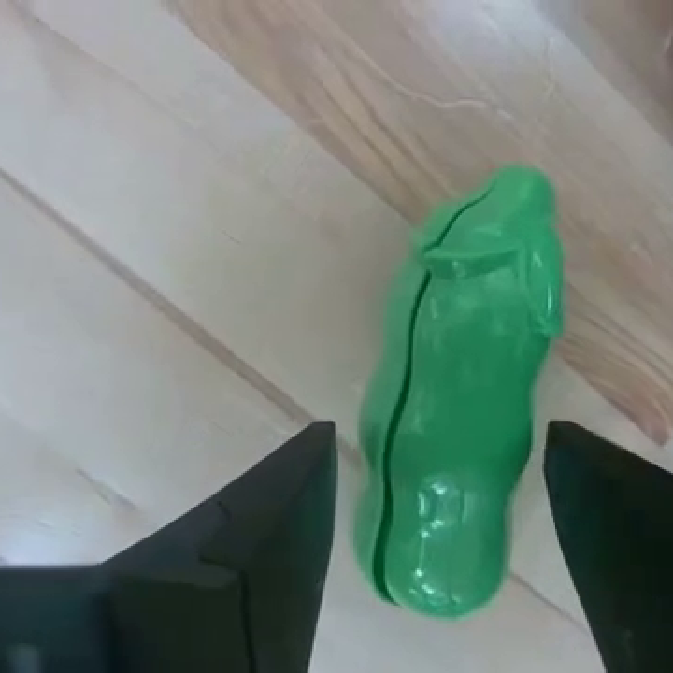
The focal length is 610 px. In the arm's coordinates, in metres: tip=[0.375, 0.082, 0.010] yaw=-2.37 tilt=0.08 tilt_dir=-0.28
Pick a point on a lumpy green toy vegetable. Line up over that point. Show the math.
Lumpy green toy vegetable: pixel (472, 328)
Where the gripper would land: (444, 444)
Offset right in the image ≈ 0.003 m
Offset up in the image ≈ 0.023 m
Image right, in the arm's axes = (cos(yaw), sin(yaw)) = (cos(-2.37), sin(-2.37)) = (-0.717, -0.697)
Image up, in the arm's axes = (-sin(yaw), cos(yaw)) = (0.697, -0.717)
Move = offset right * image right + offset up * image up = 0.003 * (-0.717, -0.697) + 0.023 * (0.697, -0.717) = (0.014, -0.019) m
Target = tip + move = (0.375, 0.082) + (0.014, -0.019) = (0.389, 0.063) m
Distance to move = sqrt(0.014^2 + (-0.019)^2) = 0.024 m
Already lined up (within 0.02 m)? 0.024 >= 0.02, so no
